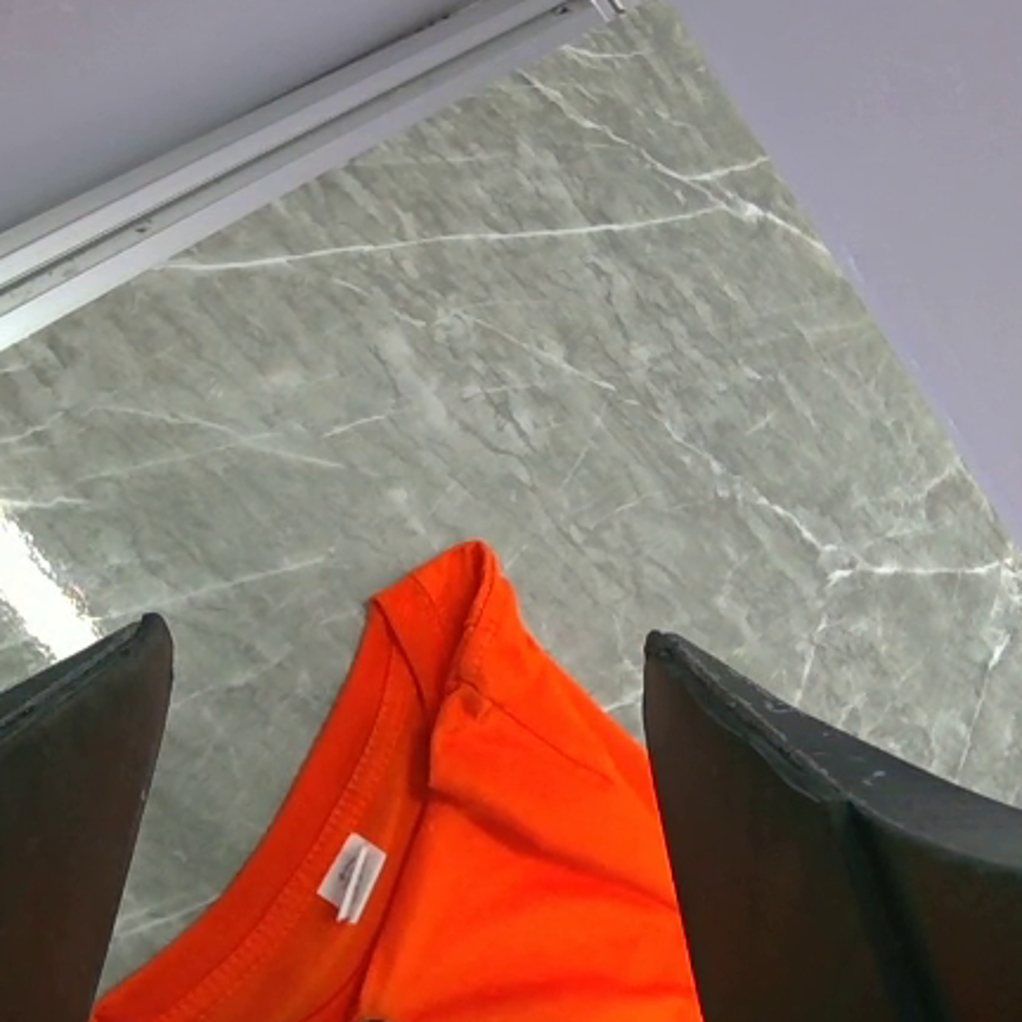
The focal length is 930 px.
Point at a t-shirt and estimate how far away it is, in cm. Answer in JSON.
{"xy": [457, 876], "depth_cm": 36.3}
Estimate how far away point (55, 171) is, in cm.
34.7
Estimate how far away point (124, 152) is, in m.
0.369
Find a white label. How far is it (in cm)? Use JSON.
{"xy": [353, 876], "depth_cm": 34.0}
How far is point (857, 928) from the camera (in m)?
0.073
